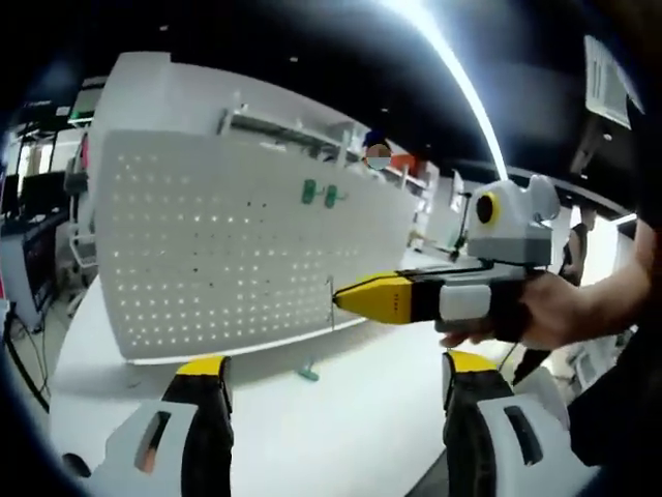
[request] What is the direct line distance between the spot at (347,322) and the white counter at (341,414)? Use inches.
[reply] 11.4 inches
[request] What is the direct line distance between the spot at (286,195) and the spot at (237,134)? Use inches.
[reply] 100.4 inches
[request] What is the direct line distance between the spot at (416,260) and the spot at (399,110)? Use inches.
[reply] 101.8 inches
[request] What is the direct line distance between the spot at (341,415) and the spot at (453,310)? Use inches.
[reply] 11.4 inches
[request] Compare the white counter at (341,414) with the spot at (416,260): which one is closer to the camera?
[reply] the white counter at (341,414)
[request] I need to know which of the spot at (286,195) and the spot at (347,322) is farther from the camera.
[reply] the spot at (347,322)
[request] Which is closer to the camera if you compare the spot at (341,415) and the spot at (237,134)?
[reply] the spot at (341,415)
[request] From the viewpoint of this shot, is the spot at (399,110) under 64 inches away?
[reply] no
